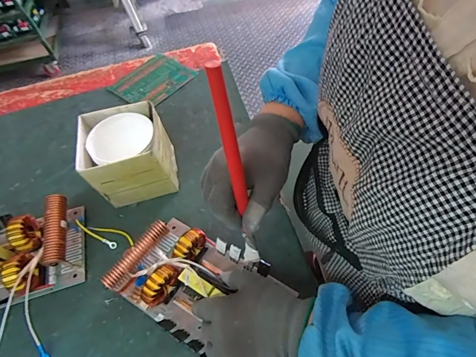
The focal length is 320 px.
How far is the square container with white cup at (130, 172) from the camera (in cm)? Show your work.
Edges: (126, 104), (125, 206)
Actual span across the view ≈ 16.2 cm
Span in the image = sqrt((126 - 125)^2 + (206 - 104)^2) = 102 px
Distance = focal length * actual span / span in the image = 320 * 16.2 / 102 = 50.8 cm
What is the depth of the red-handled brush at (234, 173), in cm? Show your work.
Edges: (210, 61), (246, 265)
Actual span across the view ≈ 21.7 cm
Span in the image = sqrt((246 - 210)^2 + (265 - 61)^2) = 207 px
Distance = focal length * actual span / span in the image = 320 * 21.7 / 207 = 33.5 cm
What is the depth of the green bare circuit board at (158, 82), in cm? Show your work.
Edges: (107, 88), (197, 71)
Actual span across the view ≈ 19.8 cm
Span in the image = sqrt((197 - 107)^2 + (88 - 71)^2) = 92 px
Distance = focal length * actual span / span in the image = 320 * 19.8 / 92 = 68.9 cm
